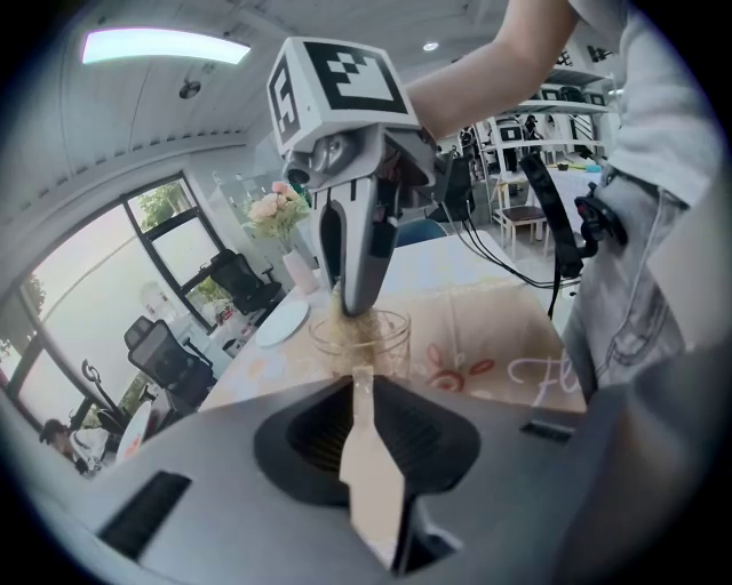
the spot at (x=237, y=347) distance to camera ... 68 inches
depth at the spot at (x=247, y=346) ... 15 inches
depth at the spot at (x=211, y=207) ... 68 inches
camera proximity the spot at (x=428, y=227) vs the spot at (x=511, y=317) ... the spot at (x=511, y=317)
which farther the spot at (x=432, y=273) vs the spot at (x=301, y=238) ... the spot at (x=301, y=238)
